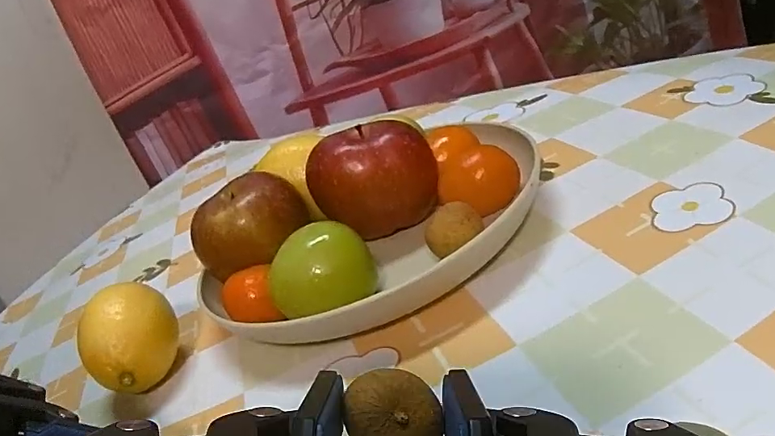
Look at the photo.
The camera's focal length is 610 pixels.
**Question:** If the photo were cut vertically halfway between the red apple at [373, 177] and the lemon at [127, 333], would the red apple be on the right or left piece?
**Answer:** Right.

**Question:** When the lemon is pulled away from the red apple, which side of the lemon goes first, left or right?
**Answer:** Left.

